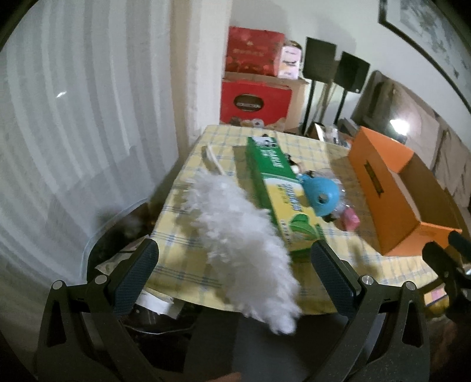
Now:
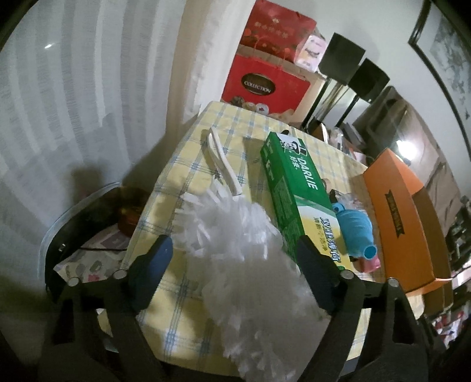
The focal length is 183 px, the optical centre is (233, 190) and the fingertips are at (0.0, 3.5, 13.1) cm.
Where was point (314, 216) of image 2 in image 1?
[277, 183]
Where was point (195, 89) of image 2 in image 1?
[192, 119]
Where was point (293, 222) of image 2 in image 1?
[263, 191]
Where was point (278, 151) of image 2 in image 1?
[252, 149]
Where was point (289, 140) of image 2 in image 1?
[262, 139]
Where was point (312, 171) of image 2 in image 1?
[280, 156]
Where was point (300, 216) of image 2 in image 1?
[265, 184]
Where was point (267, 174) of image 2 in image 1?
[249, 167]
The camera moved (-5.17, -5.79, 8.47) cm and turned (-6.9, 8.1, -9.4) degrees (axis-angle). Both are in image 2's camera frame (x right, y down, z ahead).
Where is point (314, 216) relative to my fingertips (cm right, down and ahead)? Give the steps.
Match in image 1: (277, 183)
Lens distortion: too large to triangulate
Depth: about 16.8 cm
Right of the camera: about 8.1 cm
Down from the camera: about 2.6 cm
From the fingertips = (right, down, depth) - fingertips = (8.1, 2.6, 16.8) - (0.0, 3.5, 13.1) = (8.1, -0.9, 3.7) cm
Would closing now pinch that exact spot? no
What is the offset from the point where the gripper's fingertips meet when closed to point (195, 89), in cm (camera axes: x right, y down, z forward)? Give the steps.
Match in image 1: (192, 119)
Lens distortion: too large to triangulate
Depth: about 28.2 cm
Right of the camera: about -6.9 cm
Down from the camera: about -17.7 cm
From the fingertips = (right, down, depth) - fingertips = (-6.9, -17.7, 28.2) - (0.0, 3.5, 13.1) = (-6.9, -21.2, 15.1) cm
Would closing now pinch that exact spot? no
